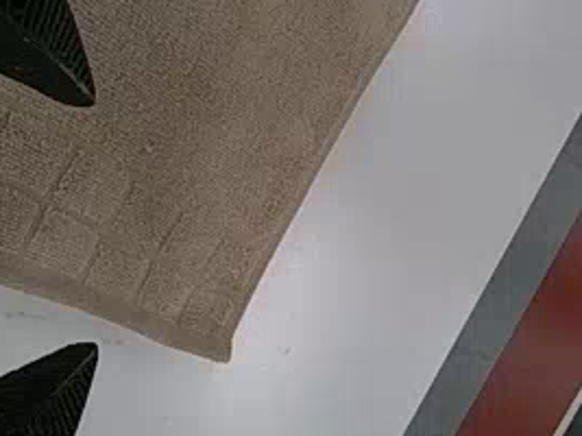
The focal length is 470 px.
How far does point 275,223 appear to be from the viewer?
277 millimetres

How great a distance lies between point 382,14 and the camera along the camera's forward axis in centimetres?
26.5

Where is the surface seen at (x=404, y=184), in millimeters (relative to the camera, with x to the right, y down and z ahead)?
(77, -23, 322)

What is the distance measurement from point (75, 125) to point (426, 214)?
23.7cm

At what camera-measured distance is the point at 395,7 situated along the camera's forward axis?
10.56 inches

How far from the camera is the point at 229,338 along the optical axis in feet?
0.915

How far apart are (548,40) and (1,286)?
384 millimetres

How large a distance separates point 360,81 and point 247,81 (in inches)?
2.79

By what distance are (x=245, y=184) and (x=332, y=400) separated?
18.9cm

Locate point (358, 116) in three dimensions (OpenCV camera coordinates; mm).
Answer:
(41, -61, 288)

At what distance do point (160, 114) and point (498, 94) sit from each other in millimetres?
241

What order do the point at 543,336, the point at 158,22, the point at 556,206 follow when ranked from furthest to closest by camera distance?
the point at 543,336 → the point at 556,206 → the point at 158,22

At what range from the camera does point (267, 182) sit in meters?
0.267

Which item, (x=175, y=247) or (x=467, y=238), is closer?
(x=175, y=247)

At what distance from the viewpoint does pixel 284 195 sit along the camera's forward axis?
0.274 meters

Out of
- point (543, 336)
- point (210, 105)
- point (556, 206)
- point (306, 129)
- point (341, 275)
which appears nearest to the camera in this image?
point (210, 105)

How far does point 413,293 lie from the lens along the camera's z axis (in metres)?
0.360

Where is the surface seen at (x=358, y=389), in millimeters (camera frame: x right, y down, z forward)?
(52, 132, 364)

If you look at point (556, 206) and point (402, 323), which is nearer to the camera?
point (402, 323)

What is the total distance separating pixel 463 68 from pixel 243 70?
0.525 feet

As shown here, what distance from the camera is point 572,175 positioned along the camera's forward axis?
6.046 feet

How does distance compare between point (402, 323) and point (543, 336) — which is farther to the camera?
point (543, 336)

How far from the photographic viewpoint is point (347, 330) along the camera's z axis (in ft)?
1.111
